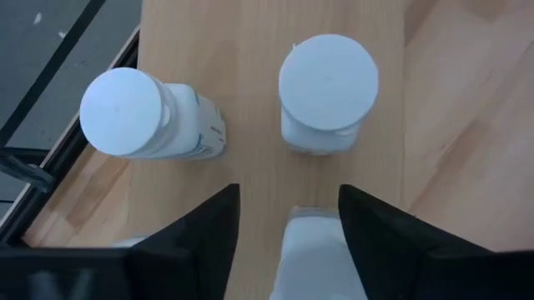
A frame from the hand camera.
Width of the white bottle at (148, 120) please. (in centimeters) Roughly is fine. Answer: Approximately 4cm.
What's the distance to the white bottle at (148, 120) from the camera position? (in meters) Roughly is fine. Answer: Approximately 0.11m.
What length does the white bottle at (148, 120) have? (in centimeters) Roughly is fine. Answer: Approximately 8cm.
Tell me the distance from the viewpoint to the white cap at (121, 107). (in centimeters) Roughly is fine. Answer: Approximately 11cm.
